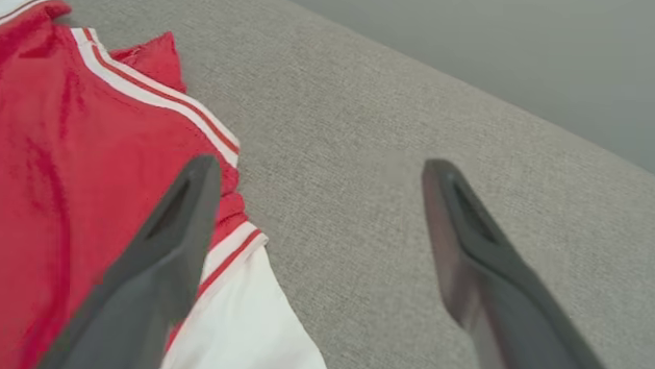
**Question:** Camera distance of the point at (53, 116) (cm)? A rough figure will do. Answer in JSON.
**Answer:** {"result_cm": 25}

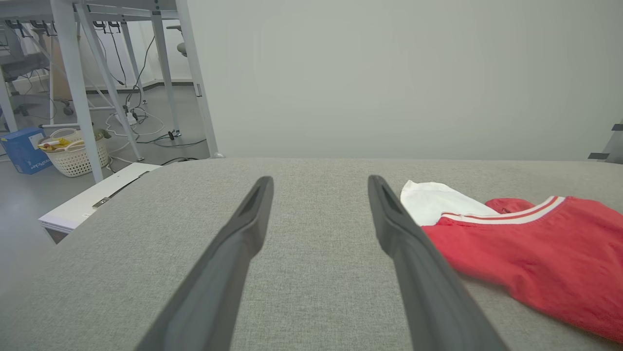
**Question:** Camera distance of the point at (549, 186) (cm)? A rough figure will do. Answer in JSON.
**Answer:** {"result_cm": 37}

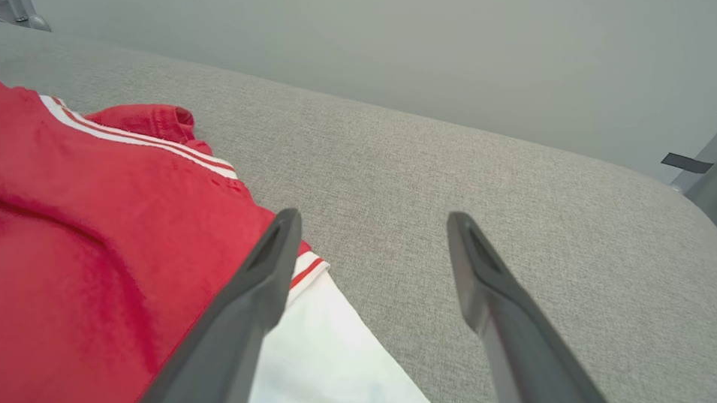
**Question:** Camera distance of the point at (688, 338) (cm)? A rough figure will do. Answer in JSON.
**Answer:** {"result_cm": 23}

